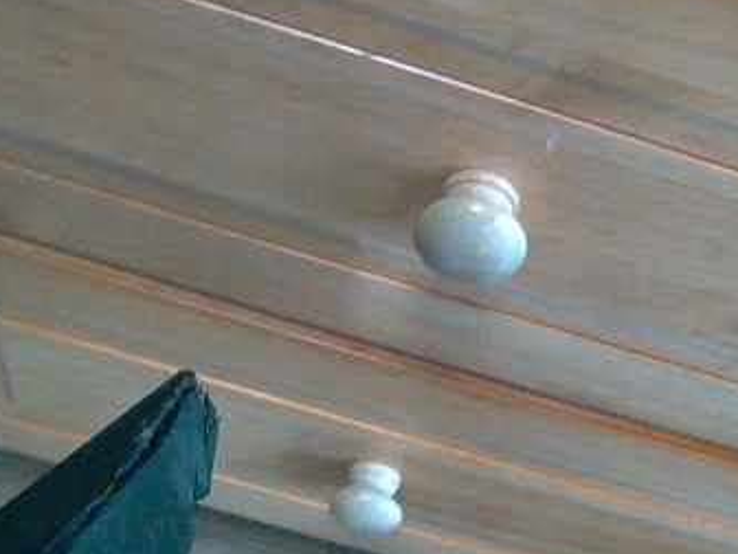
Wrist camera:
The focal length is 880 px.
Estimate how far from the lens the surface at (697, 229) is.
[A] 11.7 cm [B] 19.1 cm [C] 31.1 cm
B
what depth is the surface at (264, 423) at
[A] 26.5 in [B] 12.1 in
B
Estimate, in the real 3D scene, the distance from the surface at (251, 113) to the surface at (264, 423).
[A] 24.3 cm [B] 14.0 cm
B
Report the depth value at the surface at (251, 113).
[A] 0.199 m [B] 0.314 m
A
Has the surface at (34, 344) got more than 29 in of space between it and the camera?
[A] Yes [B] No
B
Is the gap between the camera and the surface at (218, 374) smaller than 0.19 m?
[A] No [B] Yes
A
